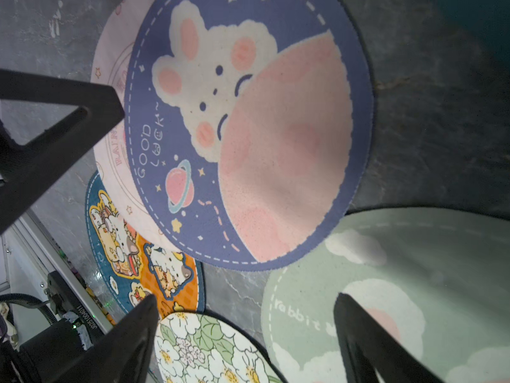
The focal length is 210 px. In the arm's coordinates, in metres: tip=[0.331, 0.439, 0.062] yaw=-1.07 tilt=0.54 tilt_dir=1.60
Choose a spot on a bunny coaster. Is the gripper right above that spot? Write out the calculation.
Bunny coaster: pixel (249, 99)
Spot straight below the gripper: (278, 261)
Error right in the picture ≈ -0.020 m
Error up in the picture ≈ 0.088 m
Picture right, in the arm's axes = (cos(yaw), sin(yaw)) = (cos(-1.07), sin(-1.07)) = (0.480, -0.877)
Picture up, in the arm's axes = (-sin(yaw), cos(yaw)) = (0.877, 0.480)
Move = error right · picture right + error up · picture up = -0.020 · (0.480, -0.877) + 0.088 · (0.877, 0.480) = (0.068, 0.060) m
Goal = tip + move = (0.331, 0.439) + (0.068, 0.060) = (0.399, 0.499) m
Length of the move = √(0.068² + 0.060²) = 0.091 m
Lined up (within 0.02 m)? 0.091 ≥ 0.02, so no
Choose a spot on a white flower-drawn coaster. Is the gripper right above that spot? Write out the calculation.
White flower-drawn coaster: pixel (202, 351)
Spot straight below the gripper: (278, 261)
Error right in the picture ≈ -0.068 m
Error up in the picture ≈ -0.106 m
Picture right, in the arm's axes = (cos(yaw), sin(yaw)) = (cos(-1.07), sin(-1.07)) = (0.480, -0.877)
Picture up, in the arm's axes = (-sin(yaw), cos(yaw)) = (0.877, 0.480)
Move = error right · picture right + error up · picture up = -0.068 · (0.480, -0.877) + (-0.106) · (0.877, 0.480) = (-0.126, 0.009) m
Goal = tip + move = (0.331, 0.439) + (-0.126, 0.009) = (0.205, 0.448) m
Length of the move = √((-0.126)² + 0.009²) = 0.126 m
Lined up (within 0.02 m)? 0.126 ≥ 0.02, so no
